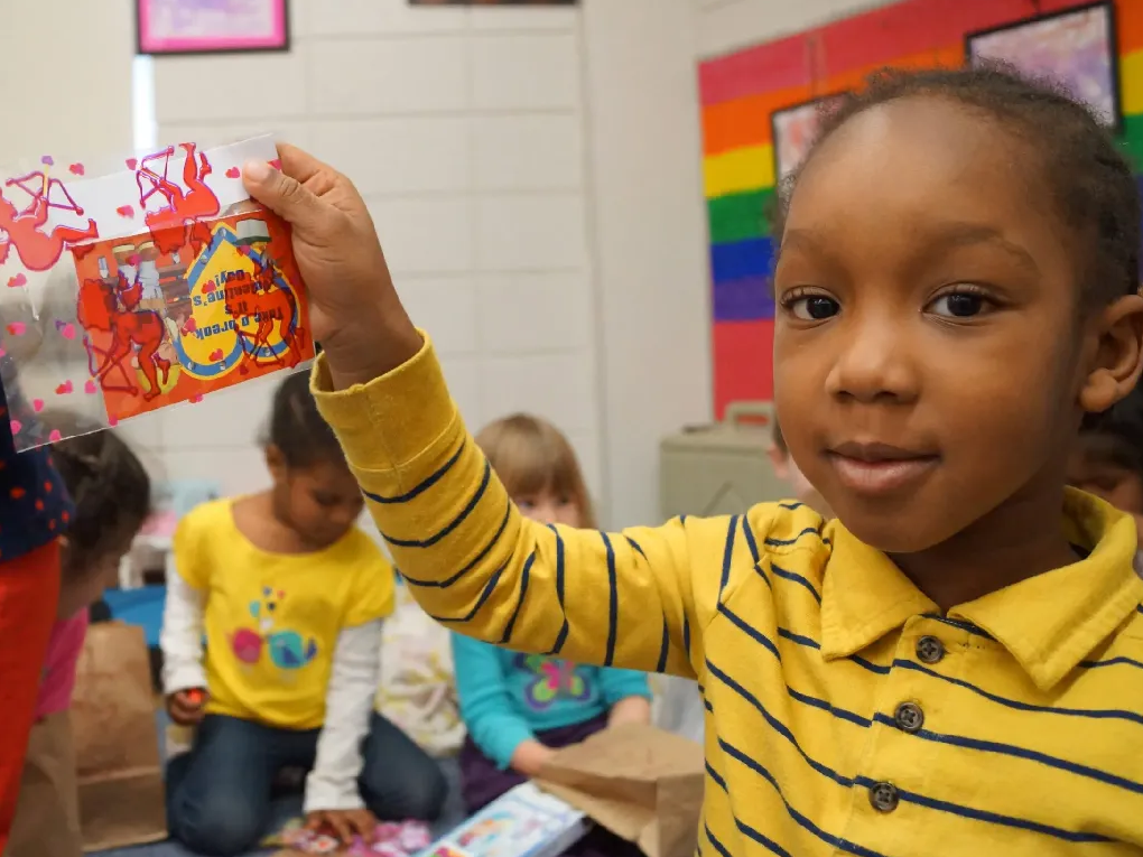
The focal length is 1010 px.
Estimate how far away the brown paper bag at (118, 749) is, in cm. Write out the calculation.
Edge pixels: (108, 621), (124, 846)
Physical size ≈ 29.9 cm
Apparent size = √((124 − 108)² + (846 − 621)²) = 226 px
Distance = focal length × physical size ÷ apparent size = 1010 × 29.9 ÷ 226 = 133.6 cm
